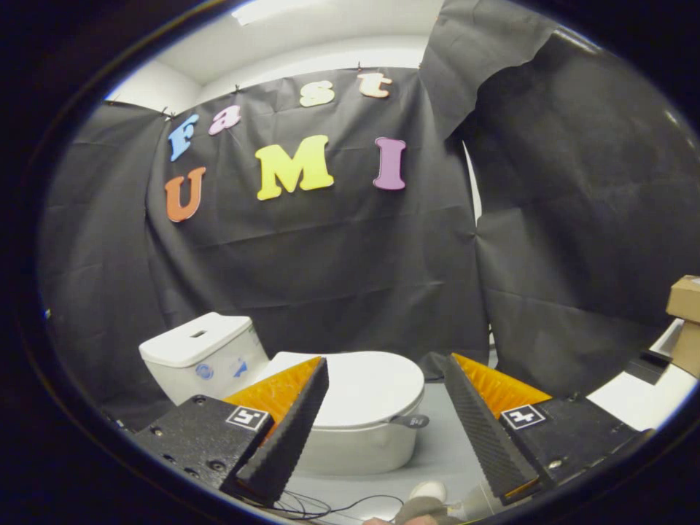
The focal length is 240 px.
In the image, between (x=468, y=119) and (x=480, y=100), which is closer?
(x=480, y=100)

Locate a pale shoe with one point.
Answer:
[428, 491]

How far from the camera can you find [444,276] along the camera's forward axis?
1.030m

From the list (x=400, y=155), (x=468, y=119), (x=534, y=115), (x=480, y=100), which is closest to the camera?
(x=534, y=115)

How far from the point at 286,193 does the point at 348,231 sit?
38.4 centimetres

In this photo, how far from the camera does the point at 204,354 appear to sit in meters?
0.435

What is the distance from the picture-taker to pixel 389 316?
1.141m

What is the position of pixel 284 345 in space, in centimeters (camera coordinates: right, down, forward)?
(-38.1, 52.0, 119.2)

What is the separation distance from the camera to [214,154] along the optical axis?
42.87 inches

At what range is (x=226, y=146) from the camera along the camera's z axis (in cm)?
107.7

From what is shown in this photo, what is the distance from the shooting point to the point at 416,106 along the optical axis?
96.2cm

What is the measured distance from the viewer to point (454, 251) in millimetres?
974

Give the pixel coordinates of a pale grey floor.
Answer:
[444,445]

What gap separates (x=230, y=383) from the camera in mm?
476

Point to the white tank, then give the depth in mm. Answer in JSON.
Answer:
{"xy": [203, 357], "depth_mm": 428}

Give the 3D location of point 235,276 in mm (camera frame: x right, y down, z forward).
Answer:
(-629, 84, 1166)

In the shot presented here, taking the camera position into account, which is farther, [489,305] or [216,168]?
[216,168]

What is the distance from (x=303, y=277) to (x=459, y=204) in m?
0.825

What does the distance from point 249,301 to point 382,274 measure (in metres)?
0.727

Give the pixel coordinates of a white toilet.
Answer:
[345, 445]

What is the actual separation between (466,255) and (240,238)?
111.5cm
